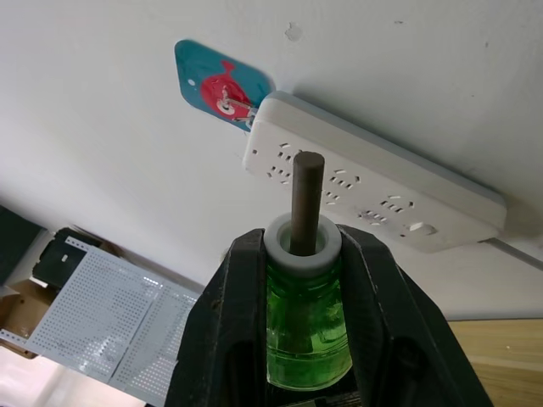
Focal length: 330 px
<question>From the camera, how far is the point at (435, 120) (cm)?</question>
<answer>16.9</answer>
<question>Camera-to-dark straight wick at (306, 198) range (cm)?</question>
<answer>7.5</answer>
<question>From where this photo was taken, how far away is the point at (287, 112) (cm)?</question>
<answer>18.1</answer>
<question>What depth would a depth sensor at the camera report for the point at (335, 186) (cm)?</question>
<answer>21.0</answer>
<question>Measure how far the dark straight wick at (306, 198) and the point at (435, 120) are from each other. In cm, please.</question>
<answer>12.8</answer>
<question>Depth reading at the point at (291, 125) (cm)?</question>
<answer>18.0</answer>
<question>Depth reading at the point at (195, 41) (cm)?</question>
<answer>18.5</answer>
